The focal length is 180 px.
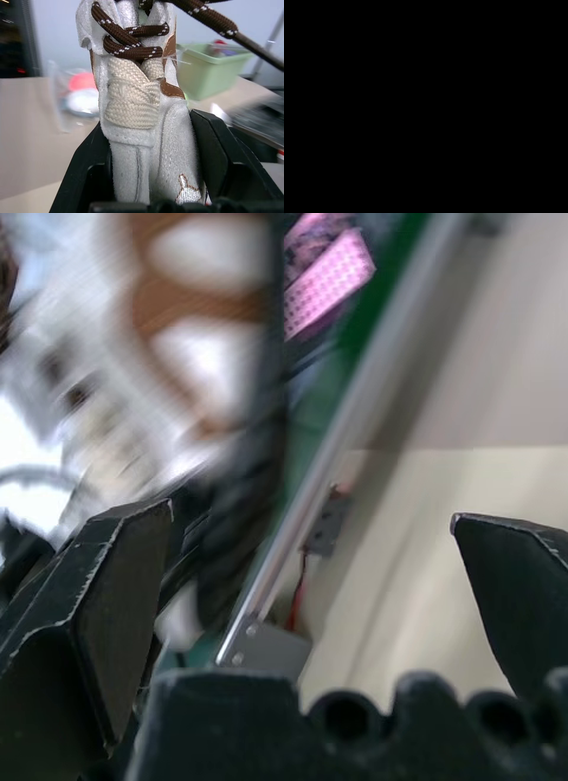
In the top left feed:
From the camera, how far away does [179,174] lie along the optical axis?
69mm

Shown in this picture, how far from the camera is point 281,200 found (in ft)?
0.18

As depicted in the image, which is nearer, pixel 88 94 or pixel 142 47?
pixel 142 47

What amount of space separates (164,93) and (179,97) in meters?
0.01

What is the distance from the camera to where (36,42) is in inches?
24.37

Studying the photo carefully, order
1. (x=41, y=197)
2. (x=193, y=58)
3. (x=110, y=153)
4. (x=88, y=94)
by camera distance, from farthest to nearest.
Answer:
(x=193, y=58) > (x=88, y=94) > (x=41, y=197) > (x=110, y=153)

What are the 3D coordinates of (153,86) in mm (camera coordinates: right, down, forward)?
(4, -7, 67)

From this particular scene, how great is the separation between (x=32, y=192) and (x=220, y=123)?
0.27 m

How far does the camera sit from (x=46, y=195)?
9.38 inches

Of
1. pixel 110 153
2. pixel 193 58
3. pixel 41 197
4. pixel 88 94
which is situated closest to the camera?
pixel 110 153

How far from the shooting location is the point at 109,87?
0.214ft

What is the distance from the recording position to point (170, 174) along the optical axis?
67 millimetres

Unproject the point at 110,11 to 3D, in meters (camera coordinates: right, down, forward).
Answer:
(-0.012, -0.037, 0.068)

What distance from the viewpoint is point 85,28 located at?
0.237 ft

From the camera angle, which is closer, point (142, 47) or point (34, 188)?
point (142, 47)

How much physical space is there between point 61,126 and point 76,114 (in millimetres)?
37

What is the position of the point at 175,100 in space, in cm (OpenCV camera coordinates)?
(1.8, -0.3, 9.1)

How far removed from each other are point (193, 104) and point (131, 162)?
1.542ft

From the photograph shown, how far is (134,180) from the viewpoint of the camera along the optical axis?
0.06 metres

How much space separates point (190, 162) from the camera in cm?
7.4

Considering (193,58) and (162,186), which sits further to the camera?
(193,58)

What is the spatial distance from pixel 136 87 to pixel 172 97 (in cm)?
3.2

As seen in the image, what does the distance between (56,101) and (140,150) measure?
0.38m
